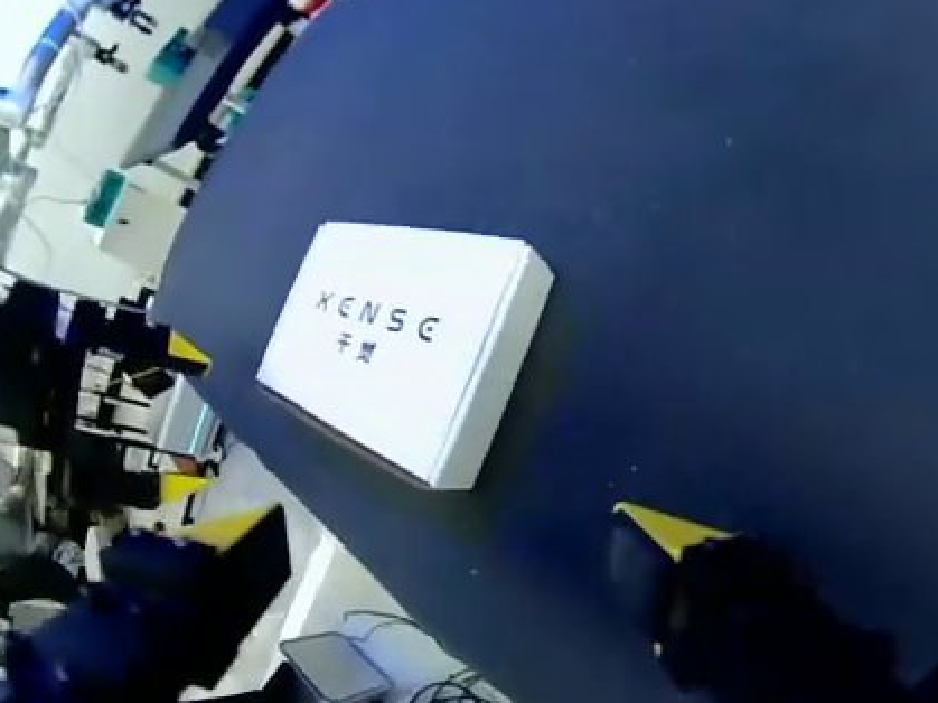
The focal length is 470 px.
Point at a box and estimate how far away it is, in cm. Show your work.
Position in the image: (406, 343)
Edges: (359, 443), (445, 232)
Size in pixels = √((445 − 359)² + (443 − 232)²) = 228 px
Actual size ≈ 14.6 cm
Distance from the camera = focal length × actual size / size in pixels = 470 × 14.6 / 228 = 30.1 cm
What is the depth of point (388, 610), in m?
1.019
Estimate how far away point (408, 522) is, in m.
0.291
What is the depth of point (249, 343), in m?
0.469
